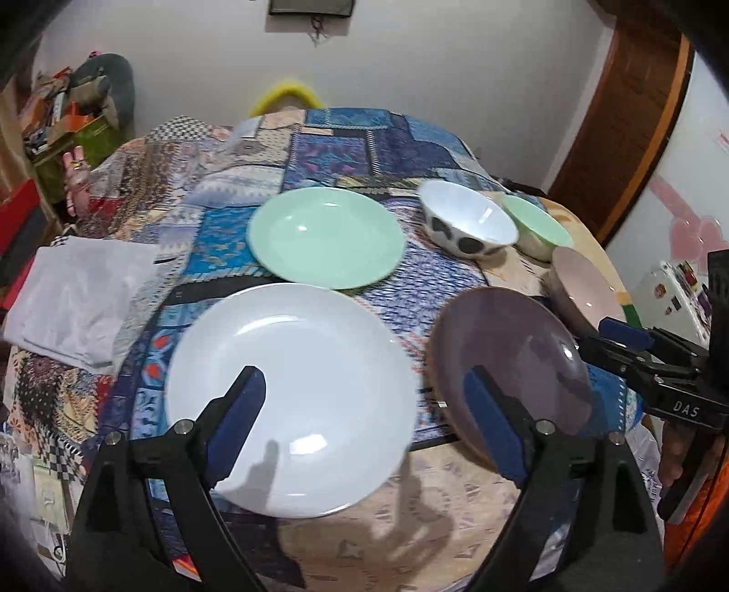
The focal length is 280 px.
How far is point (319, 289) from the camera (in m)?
0.248
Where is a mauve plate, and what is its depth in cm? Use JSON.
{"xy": [510, 373], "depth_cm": 22.6}
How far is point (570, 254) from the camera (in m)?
0.313
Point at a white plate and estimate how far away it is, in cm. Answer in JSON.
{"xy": [291, 396], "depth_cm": 19.2}
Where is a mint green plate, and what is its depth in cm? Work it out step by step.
Pixel: (326, 237)
Edges: (248, 222), (404, 252)
Size in pixels = √((404 − 248)² + (252 − 222)²) = 159 px
Physical size ≈ 18.0 cm
Distance = focal length × physical size / size in pixels = 280 × 18.0 / 159 = 31.7 cm
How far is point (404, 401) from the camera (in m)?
0.199
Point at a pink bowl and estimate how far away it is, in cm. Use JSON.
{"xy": [585, 286], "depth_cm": 31.8}
